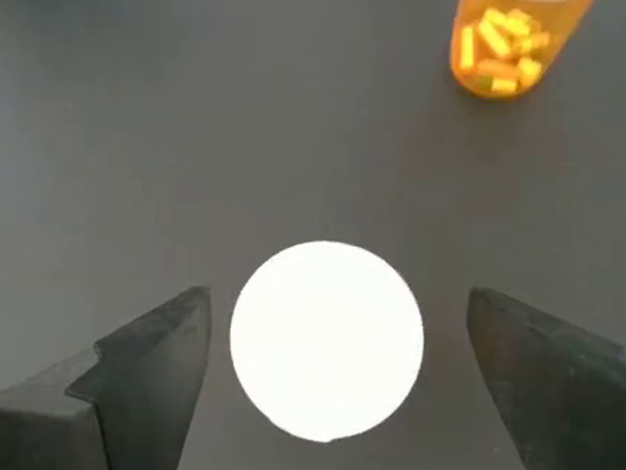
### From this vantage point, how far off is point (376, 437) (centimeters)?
About 16.2 centimeters.

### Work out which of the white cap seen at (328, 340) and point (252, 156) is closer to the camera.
The white cap seen at (328, 340).

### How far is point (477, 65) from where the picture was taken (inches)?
About 6.8 inches.

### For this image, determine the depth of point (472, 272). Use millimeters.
About 172 millimeters.

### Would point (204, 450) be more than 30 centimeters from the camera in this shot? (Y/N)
N.

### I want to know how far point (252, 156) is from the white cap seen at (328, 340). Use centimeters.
About 10.9 centimeters.

